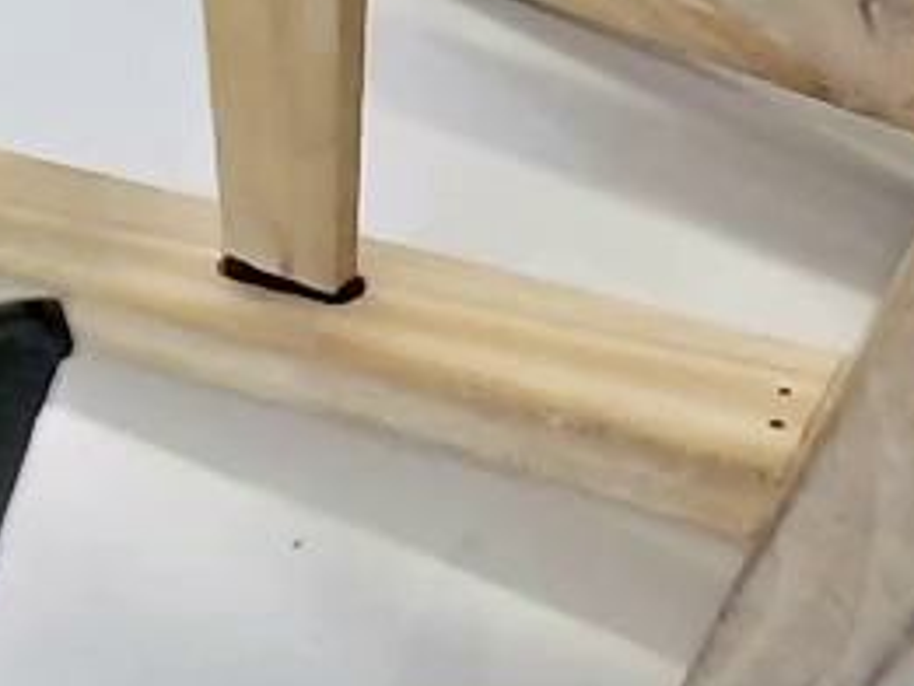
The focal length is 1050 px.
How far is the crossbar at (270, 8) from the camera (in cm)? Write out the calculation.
Actual size: about 2.9 cm
Edge pixels: (204, 8), (365, 8)
Apparent size = 365 - 204 = 161 px
Distance = focal length * actual size / apparent size = 1050 * 2.9 / 161 = 18.9 cm
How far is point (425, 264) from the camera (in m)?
0.228
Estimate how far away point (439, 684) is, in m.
0.188
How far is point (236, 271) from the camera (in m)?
0.224
